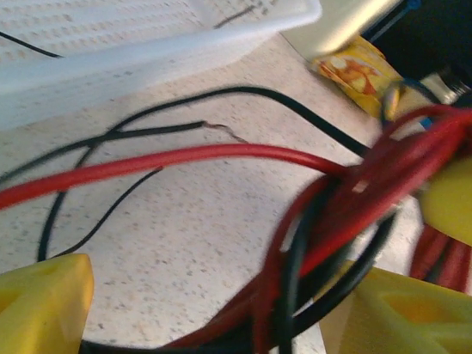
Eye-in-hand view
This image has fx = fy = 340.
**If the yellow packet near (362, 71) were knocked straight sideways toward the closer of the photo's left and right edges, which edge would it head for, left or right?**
Right

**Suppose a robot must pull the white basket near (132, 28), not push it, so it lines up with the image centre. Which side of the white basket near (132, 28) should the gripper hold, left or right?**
Right

